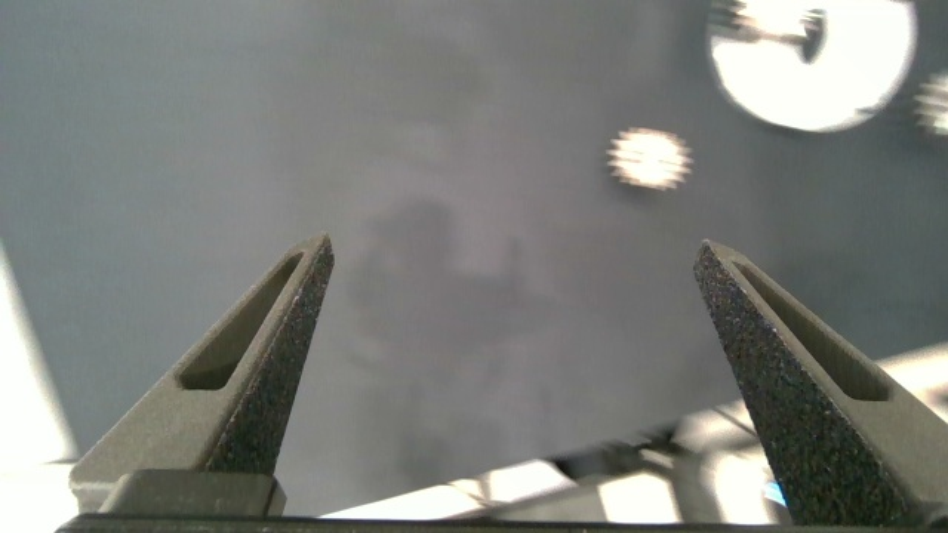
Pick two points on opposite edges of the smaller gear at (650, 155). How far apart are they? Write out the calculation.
Physical size: about 4.2 cm
Endpoints: (645, 187), (654, 130)
Size in pixels = sqrt((654 - 645)^2 + (187 - 130)^2) = 58 px
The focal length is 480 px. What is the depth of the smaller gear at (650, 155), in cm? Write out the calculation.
Distance = focal length * physical size / size in pixels = 480 * 4.2 / 58 = 34.8 cm
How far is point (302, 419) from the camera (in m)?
0.380
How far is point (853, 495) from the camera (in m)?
0.071
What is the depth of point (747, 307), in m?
0.101
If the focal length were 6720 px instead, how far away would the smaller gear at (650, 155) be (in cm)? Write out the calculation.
Distance = focal length * physical size / size in pixels = 6720 * 4.2 / 58 = 486.6 cm
